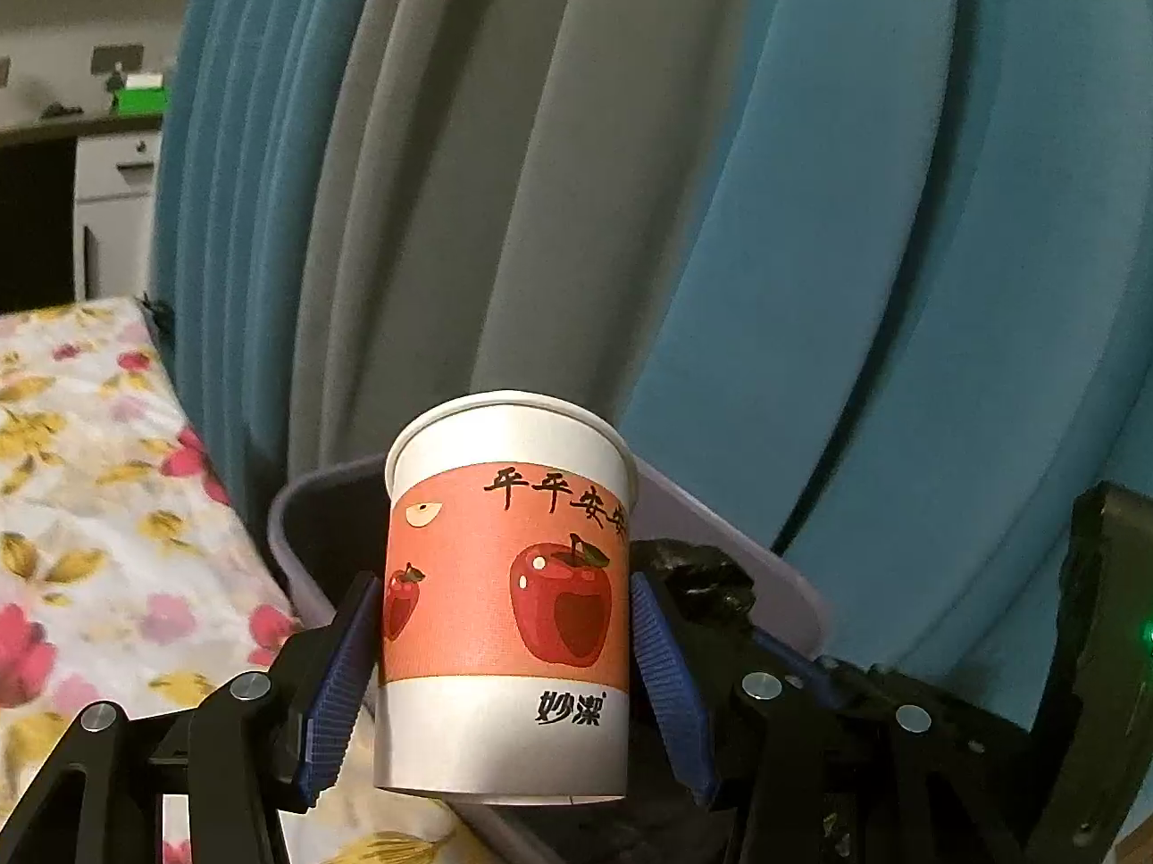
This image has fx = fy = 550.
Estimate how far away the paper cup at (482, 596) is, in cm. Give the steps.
Real span ~ 4.9 cm
Edges: (384, 593), (627, 601)
Span in the image = sqrt((627 - 384)**2 + (601 - 593)**2) = 243 px
Depth = focal length * real span / span in the image = 550 * 4.9 / 243 = 11.1 cm
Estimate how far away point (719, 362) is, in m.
0.300
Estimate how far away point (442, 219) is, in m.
0.375
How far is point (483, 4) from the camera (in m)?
0.287
